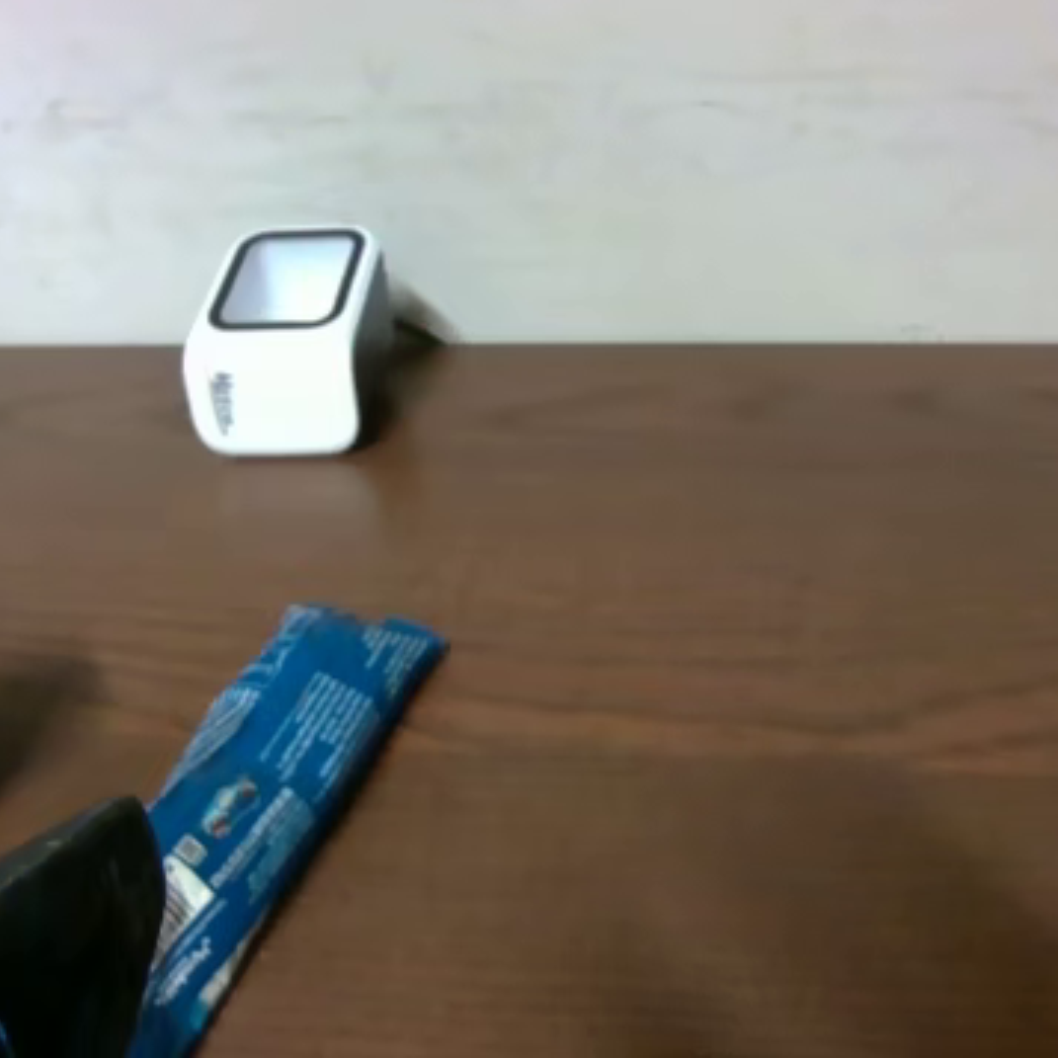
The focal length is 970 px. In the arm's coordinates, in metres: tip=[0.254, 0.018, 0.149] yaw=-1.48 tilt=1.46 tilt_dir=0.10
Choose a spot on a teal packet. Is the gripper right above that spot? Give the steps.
Teal packet: at (280, 751)
Where the gripper would land: below the image
Offset right in the image ≈ -0.111 m
Offset up in the image ≈ 0.142 m
Image right, in the arm's axes = (cos(yaw), sin(yaw)) = (cos(-1.48), sin(-1.48)) = (0.091, -0.996)
Image up, in the arm's axes = (-sin(yaw), cos(yaw)) = (0.996, 0.091)
Move = offset right · image right + offset up · image up = -0.111 · (0.091, -0.996) + 0.142 · (0.996, 0.091) = (0.131, 0.123) m
Goal = tip + move = (0.254, 0.018) + (0.131, 0.123) = (0.385, 0.141) m
Length of the move = √(0.131² + 0.123²) = 0.180 m
Lined up (within 0.02 m)? 0.180 ≥ 0.02, so no
